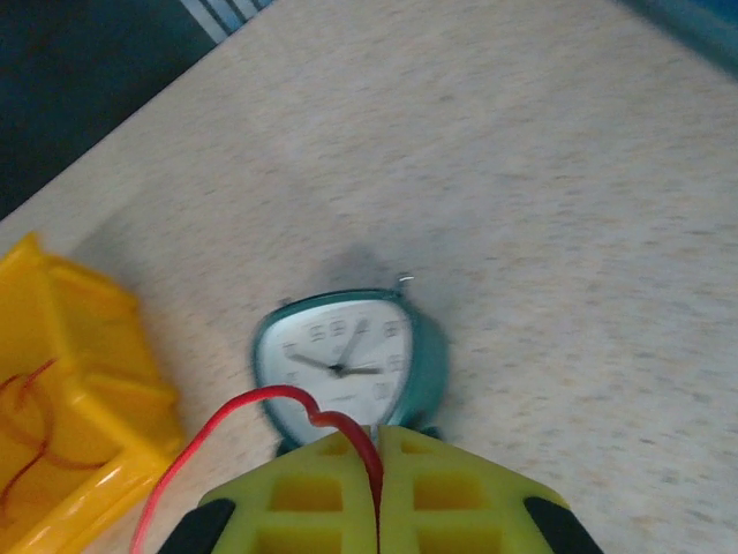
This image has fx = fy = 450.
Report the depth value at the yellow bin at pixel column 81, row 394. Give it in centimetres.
22.5 cm
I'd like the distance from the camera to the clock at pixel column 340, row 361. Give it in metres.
0.210 m
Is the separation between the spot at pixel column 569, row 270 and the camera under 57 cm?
yes
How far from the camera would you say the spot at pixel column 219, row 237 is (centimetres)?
33.5 cm
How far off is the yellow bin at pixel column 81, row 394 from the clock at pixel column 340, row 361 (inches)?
5.3 in
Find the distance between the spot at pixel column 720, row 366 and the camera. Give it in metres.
0.189 m
